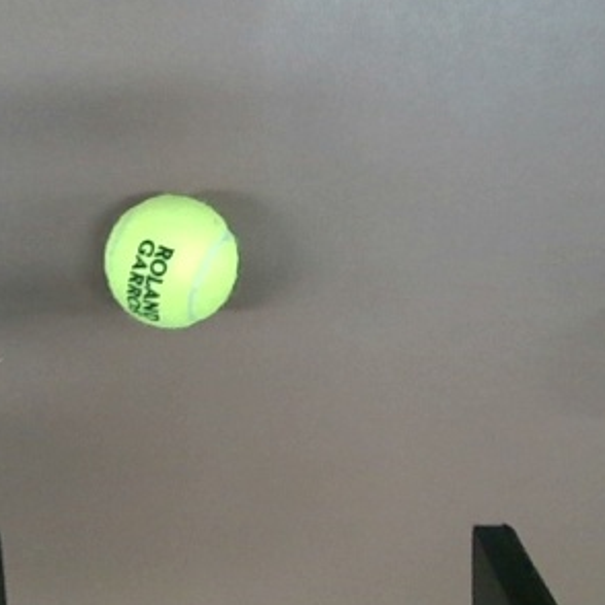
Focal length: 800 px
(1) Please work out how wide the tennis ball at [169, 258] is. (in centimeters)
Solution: 6.5
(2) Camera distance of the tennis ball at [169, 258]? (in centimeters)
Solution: 38.5
